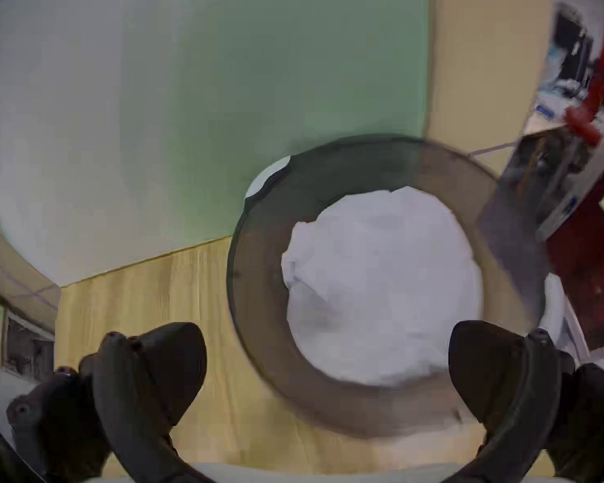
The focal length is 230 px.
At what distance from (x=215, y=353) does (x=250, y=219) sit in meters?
0.24

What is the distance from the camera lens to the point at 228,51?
0.20m

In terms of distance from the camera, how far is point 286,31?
0.19m

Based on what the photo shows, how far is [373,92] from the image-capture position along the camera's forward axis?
0.26 meters

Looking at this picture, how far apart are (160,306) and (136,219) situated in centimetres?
18.1

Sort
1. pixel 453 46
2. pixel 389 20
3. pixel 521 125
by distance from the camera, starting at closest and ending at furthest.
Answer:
pixel 389 20, pixel 453 46, pixel 521 125

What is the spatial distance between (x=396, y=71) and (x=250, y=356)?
38.6cm

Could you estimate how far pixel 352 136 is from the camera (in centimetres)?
32.1

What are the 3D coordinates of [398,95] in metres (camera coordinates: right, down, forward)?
(0.137, -0.212, 0.269)

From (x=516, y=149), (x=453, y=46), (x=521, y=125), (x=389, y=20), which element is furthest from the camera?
(x=516, y=149)

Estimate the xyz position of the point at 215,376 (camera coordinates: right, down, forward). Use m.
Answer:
(-0.148, 0.227, 0.331)

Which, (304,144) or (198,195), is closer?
(304,144)

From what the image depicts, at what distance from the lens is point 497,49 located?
21.0 cm

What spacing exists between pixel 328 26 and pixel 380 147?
0.612 ft

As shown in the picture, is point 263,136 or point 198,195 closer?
point 263,136

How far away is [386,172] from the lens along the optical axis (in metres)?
0.31

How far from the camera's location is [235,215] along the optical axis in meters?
0.42

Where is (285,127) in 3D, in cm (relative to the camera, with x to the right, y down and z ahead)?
(-2.5, -15.7, 29.4)

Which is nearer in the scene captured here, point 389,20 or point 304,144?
point 389,20

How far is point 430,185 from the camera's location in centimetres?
29.3

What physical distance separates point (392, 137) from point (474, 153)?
31.8 cm

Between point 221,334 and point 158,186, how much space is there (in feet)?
0.88

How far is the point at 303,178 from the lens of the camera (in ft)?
1.03
